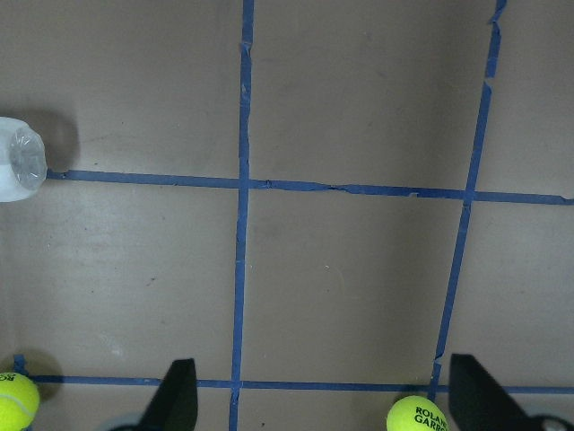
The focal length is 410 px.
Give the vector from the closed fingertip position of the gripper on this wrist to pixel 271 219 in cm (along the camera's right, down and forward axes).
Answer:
(-3.3, -5.3, 27.6)

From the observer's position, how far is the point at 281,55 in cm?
39.3

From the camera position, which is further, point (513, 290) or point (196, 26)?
point (513, 290)

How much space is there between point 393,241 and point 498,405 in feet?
1.118

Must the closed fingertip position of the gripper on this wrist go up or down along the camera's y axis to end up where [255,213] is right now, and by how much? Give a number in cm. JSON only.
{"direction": "up", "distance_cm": 5.9}

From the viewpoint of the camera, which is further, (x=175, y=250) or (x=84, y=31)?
(x=175, y=250)

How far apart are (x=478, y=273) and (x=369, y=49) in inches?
10.61

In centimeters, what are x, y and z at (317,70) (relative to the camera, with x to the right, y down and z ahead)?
(2.5, -13.7, 39.8)

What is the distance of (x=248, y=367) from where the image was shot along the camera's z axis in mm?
481

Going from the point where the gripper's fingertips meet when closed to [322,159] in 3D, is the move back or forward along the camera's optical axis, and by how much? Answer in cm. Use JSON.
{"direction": "forward", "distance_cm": 26.2}

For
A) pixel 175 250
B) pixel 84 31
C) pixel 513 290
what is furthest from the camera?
pixel 513 290

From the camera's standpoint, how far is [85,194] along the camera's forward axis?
1.377 feet

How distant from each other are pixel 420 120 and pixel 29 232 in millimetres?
416

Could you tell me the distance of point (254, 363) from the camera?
18.91 inches

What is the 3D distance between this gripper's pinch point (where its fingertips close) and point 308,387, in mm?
364

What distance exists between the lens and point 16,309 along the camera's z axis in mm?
449

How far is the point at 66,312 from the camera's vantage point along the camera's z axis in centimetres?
45.2

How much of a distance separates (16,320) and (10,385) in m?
0.067

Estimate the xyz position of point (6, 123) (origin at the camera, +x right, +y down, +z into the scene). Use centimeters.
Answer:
(-24.7, -7.7, 35.6)

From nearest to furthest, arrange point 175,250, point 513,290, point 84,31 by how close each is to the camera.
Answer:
point 84,31, point 175,250, point 513,290

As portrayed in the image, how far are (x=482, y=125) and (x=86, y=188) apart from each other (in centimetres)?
40.6

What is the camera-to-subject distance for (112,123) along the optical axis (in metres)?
0.402

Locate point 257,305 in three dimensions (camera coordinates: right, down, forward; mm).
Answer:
(-38, 103, 461)

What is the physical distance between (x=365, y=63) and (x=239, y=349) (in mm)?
336

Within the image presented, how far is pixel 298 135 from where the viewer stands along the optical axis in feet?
1.358

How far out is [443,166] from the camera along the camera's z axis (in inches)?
16.91

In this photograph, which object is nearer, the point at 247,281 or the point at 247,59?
the point at 247,59
